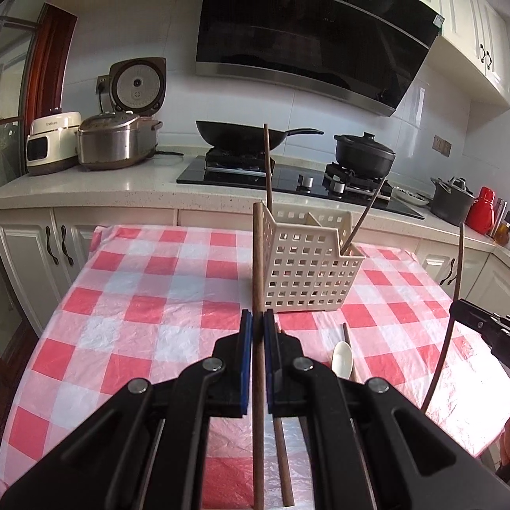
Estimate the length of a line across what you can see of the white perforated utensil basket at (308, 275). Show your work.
Real span ≈ 15.8 cm
Edge pixels: (313, 207), (314, 310)
Apparent span = √((314 - 313)² + (310 - 207)²) = 103 px
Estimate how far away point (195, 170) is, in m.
0.668
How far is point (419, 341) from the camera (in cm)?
33.4
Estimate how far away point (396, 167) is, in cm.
112.7
